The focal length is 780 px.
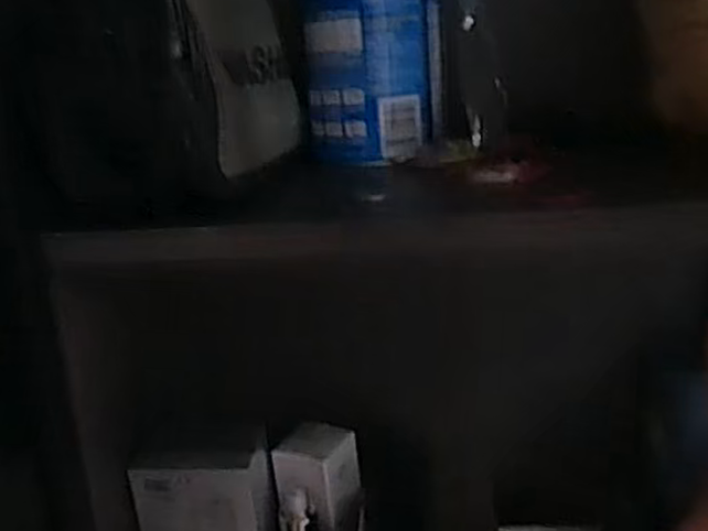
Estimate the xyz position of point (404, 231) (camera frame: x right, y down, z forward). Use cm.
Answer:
(3.9, -2.6, 60.8)

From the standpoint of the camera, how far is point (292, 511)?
1.900ft

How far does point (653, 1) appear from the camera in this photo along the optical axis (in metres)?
0.467

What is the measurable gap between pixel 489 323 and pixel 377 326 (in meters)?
0.100

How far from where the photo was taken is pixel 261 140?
1.553 feet

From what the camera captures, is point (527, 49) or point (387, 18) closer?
point (387, 18)

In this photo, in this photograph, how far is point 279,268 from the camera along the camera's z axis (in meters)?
0.557

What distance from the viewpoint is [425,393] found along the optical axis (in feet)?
2.131

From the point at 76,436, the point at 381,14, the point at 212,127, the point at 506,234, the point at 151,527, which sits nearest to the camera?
the point at 212,127

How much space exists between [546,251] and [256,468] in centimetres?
29.3

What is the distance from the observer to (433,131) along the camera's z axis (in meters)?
0.546

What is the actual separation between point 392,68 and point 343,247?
139mm

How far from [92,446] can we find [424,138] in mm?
295

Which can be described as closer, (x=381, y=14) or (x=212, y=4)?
(x=212, y=4)

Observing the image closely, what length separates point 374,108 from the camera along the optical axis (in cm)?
52.5

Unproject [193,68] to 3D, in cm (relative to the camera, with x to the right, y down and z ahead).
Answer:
(-8.1, -10.0, 38.7)

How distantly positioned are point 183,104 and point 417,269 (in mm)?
283

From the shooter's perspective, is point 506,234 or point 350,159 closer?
point 350,159

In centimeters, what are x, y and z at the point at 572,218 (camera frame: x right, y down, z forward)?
(17.9, -3.9, 65.1)

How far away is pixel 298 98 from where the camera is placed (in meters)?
0.541

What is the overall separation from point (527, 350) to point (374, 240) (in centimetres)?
17.5

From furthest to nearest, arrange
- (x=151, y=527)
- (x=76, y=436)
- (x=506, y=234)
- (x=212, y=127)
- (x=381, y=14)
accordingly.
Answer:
(x=506, y=234)
(x=151, y=527)
(x=381, y=14)
(x=76, y=436)
(x=212, y=127)

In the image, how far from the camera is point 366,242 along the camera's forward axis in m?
0.595
